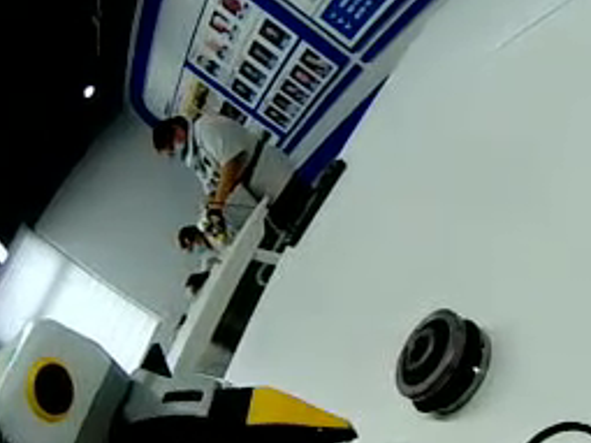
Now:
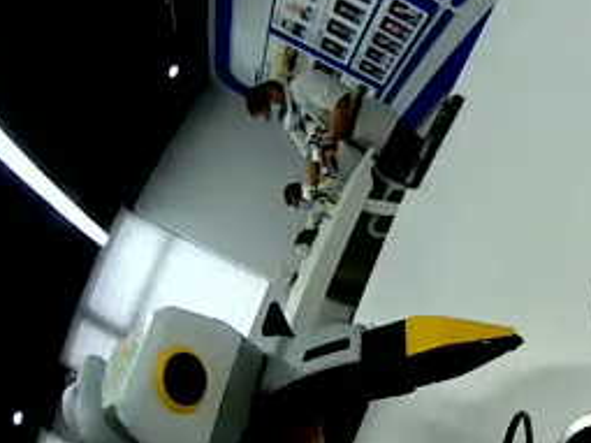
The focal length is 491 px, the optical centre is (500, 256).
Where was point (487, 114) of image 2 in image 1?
[361, 188]
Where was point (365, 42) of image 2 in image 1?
[273, 88]
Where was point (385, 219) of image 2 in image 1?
[270, 269]
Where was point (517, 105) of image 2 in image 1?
[385, 180]
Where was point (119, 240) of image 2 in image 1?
[17, 259]
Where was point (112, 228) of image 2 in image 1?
[11, 245]
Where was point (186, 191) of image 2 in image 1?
[85, 216]
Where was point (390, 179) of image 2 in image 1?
[281, 230]
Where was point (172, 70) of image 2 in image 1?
[89, 90]
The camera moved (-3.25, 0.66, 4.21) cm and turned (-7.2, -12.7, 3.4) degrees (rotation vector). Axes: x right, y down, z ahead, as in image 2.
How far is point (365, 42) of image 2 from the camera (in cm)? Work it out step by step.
In image 1: (273, 88)
Lens distortion: too large to triangulate
Depth by eye ≈ 318.6 cm
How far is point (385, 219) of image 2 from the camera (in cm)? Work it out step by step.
In image 1: (270, 269)
Lens distortion: too large to triangulate
Depth by eye ≈ 220.1 cm
